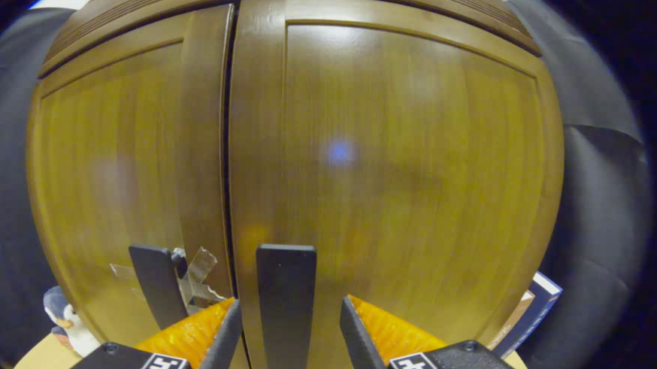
(1) how far between the surface at (373, 49) and the surface at (455, 315)
Solution: 24.0 cm
(2) Distance of the surface at (455, 315) from the lens?
Solution: 16.3 cm
(3) How far from the camera would you say the surface at (252, 285) is?
Solution: 14.0 cm
(4) depth of the surface at (452, 275)
Solution: 15.0 cm
